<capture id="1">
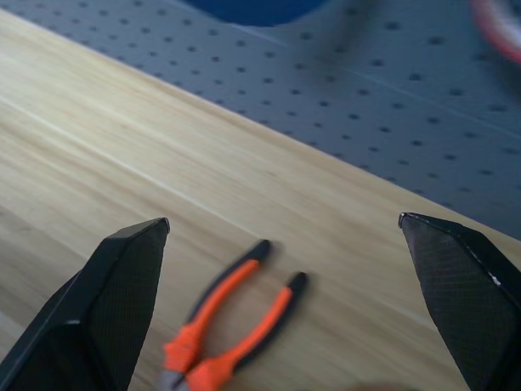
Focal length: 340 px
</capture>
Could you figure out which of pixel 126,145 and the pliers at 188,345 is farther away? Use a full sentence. Of pixel 126,145 and the pliers at 188,345, the one with the larger depth is pixel 126,145.
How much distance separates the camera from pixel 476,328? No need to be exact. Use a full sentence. The z-distance from the camera to pixel 476,328 is 7 cm.
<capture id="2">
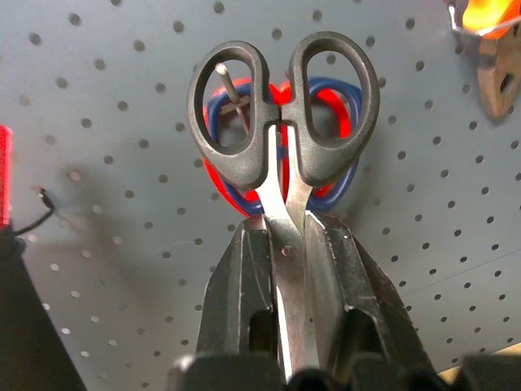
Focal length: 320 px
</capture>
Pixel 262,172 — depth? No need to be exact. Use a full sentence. Measured from the camera, pixel 262,172 is 10 cm away.
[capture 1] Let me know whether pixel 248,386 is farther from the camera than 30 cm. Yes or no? no
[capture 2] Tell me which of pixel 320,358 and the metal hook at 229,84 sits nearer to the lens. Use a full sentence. Comparing pixel 320,358 and the metal hook at 229,84, the smaller distance from the camera belongs to pixel 320,358.
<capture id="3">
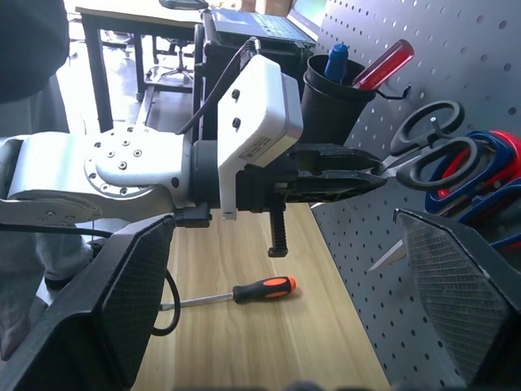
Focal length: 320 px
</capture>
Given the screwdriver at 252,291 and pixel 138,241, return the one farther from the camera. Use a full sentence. As for the screwdriver at 252,291 and pixel 138,241, the farther away is the screwdriver at 252,291.
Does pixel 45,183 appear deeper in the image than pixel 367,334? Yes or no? no
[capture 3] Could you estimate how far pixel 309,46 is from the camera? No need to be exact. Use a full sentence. Measured from the camera, pixel 309,46 is 76 cm away.
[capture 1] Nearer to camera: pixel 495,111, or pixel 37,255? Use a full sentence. Of pixel 495,111 and pixel 37,255, nearest the camera position is pixel 495,111.
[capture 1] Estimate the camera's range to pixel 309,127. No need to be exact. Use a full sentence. In camera coordinates, pixel 309,127 has a depth of 31 cm.
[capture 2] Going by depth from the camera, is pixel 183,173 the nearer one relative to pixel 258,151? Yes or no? no
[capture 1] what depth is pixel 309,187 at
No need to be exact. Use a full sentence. The distance between the lens and pixel 309,187 is 31 cm.
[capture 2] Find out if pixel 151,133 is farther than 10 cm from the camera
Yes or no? yes
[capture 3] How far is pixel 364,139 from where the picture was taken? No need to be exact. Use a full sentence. The distance from the camera to pixel 364,139 is 46 cm.
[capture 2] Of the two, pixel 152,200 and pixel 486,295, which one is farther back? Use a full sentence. For pixel 152,200 versus pixel 486,295, the deeper object is pixel 486,295.
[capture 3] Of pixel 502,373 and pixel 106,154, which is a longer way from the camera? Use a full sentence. Out of pixel 502,373 and pixel 106,154, the one further from the camera is pixel 106,154.
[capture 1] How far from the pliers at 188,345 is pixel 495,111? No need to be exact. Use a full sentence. Measured point to point, pixel 495,111 and the pliers at 188,345 are 24 cm apart.
